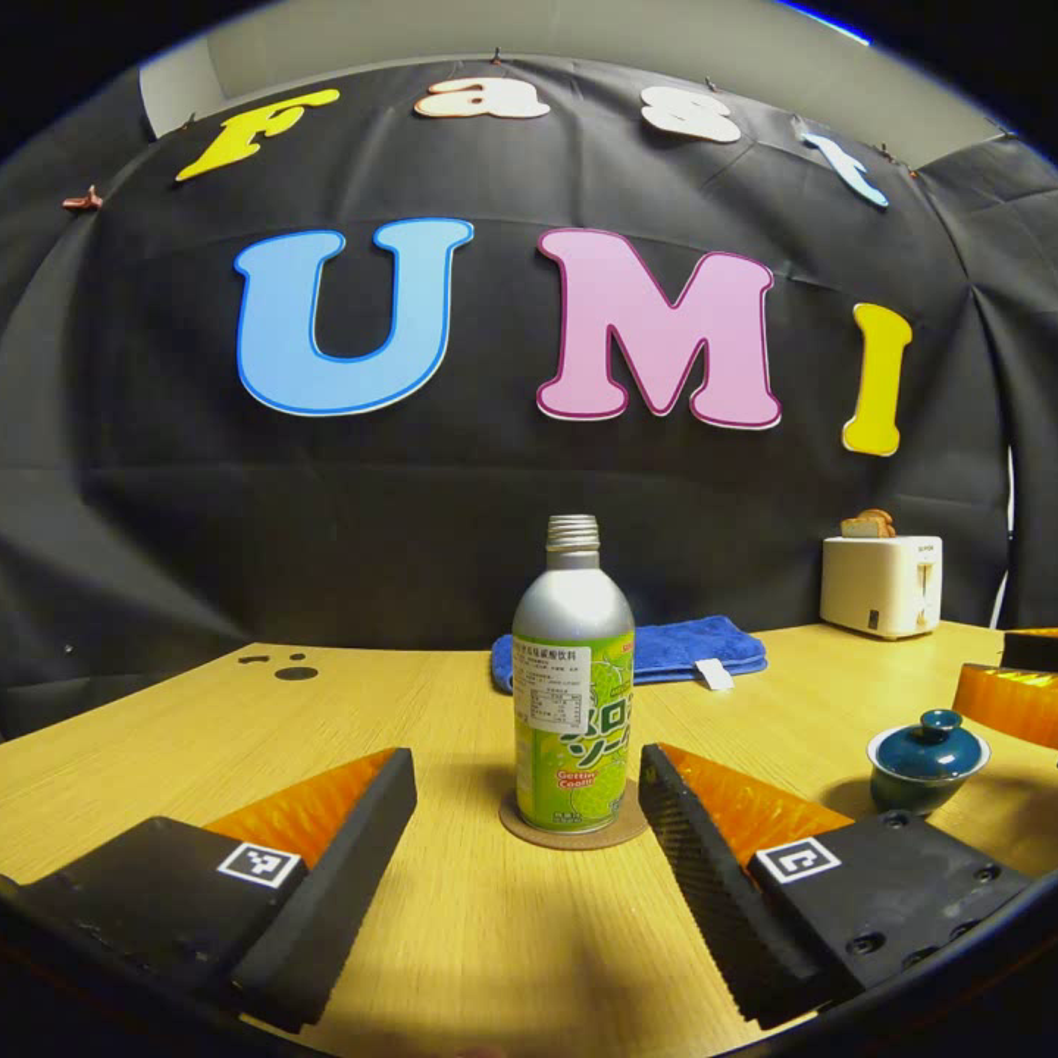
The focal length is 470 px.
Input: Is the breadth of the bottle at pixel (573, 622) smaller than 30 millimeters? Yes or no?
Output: no
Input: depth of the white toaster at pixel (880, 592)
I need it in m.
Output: around 0.536 meters
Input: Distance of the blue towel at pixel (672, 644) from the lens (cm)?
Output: around 56.2 centimeters
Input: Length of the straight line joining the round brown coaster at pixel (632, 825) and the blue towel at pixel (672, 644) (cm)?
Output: around 36.4 centimeters
